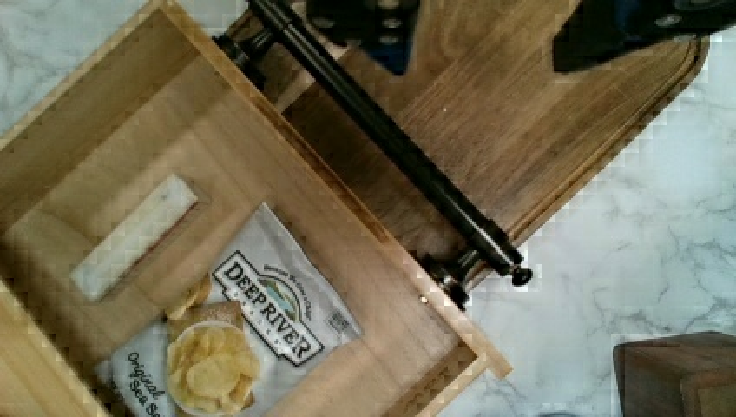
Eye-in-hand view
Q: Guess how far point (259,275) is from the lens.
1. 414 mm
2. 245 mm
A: 1.
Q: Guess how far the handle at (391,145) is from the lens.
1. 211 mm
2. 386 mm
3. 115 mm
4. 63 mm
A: 2.
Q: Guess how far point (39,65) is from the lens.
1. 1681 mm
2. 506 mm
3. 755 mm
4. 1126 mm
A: 2.
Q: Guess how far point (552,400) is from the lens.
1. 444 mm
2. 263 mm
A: 1.
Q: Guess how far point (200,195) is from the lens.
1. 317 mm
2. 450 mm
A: 2.
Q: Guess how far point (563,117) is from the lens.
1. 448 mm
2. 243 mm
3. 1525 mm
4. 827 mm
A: 1.
